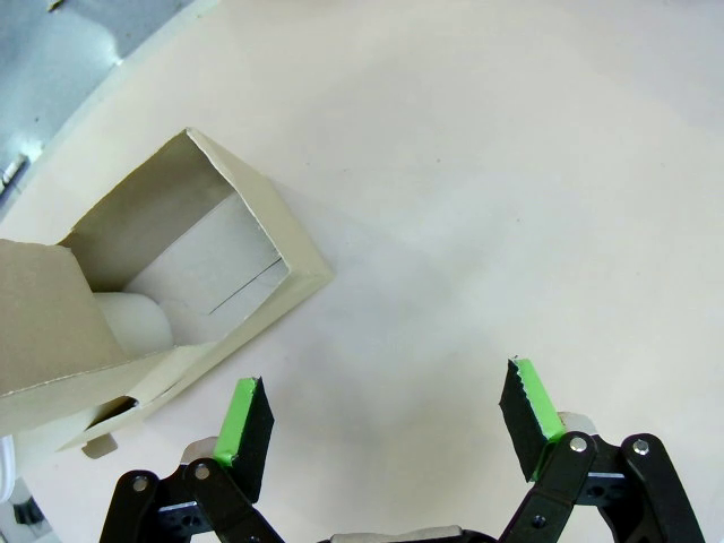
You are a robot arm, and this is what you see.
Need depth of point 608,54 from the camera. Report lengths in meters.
0.227 meters
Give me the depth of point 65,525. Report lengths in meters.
0.268 meters
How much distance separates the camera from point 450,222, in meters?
0.238 meters
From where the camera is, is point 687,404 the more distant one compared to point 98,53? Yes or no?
No
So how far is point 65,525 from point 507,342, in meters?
0.428 meters
